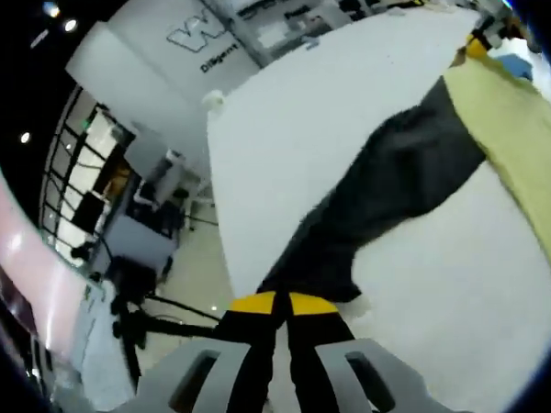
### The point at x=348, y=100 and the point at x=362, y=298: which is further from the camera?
The point at x=348, y=100.

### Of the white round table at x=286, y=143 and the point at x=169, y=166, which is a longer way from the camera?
The point at x=169, y=166.

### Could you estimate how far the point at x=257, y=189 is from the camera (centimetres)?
28.7 centimetres.

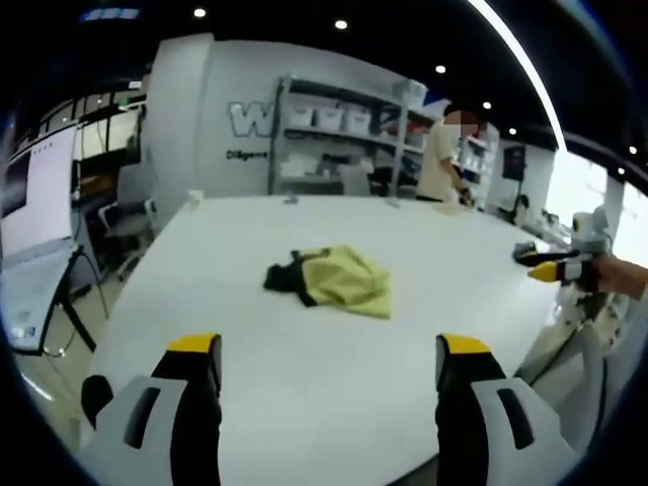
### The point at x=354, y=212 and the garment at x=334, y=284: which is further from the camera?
The point at x=354, y=212.

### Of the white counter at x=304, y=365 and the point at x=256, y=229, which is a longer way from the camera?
The point at x=256, y=229.

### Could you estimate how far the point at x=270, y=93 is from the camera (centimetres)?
221.6 centimetres.

